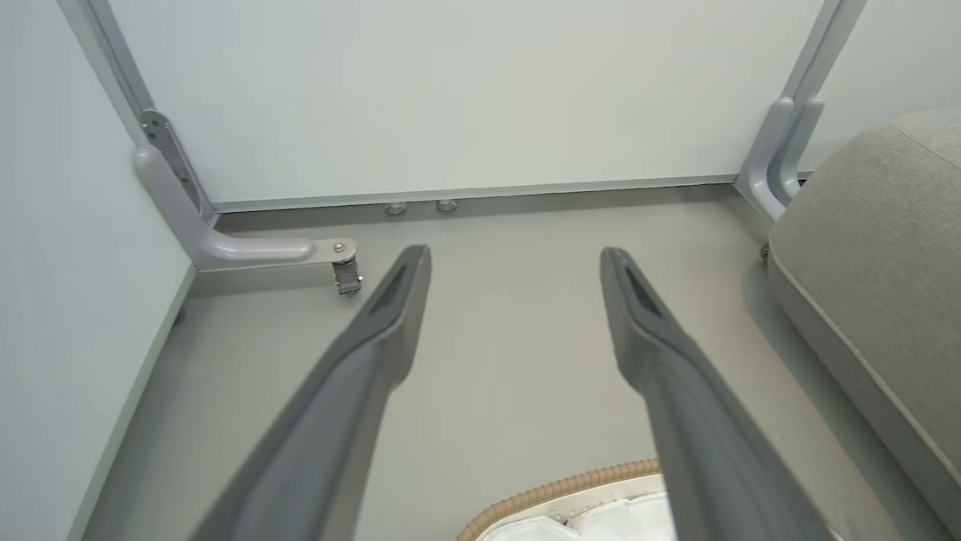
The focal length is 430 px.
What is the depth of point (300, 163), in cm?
65.0
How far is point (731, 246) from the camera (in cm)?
78.1
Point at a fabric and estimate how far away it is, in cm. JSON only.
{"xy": [915, 236], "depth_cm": 41.8}
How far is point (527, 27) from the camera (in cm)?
57.5
